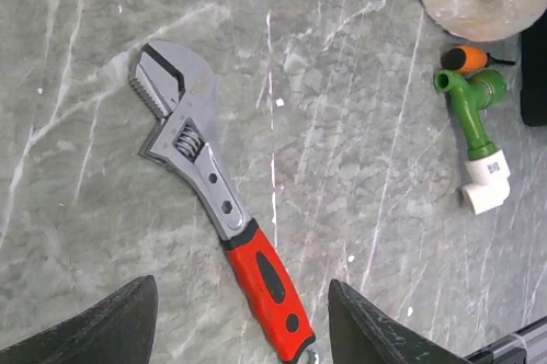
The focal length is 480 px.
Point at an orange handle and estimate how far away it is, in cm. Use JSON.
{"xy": [263, 279], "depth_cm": 31.7}
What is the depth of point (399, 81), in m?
0.438
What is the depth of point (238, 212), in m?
0.307
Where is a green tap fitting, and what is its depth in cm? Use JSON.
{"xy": [479, 92], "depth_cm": 48.0}
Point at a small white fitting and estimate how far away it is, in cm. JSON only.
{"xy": [486, 192], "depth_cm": 48.8}
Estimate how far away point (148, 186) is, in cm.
27.7
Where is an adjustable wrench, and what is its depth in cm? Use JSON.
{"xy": [173, 79], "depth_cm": 26.9}
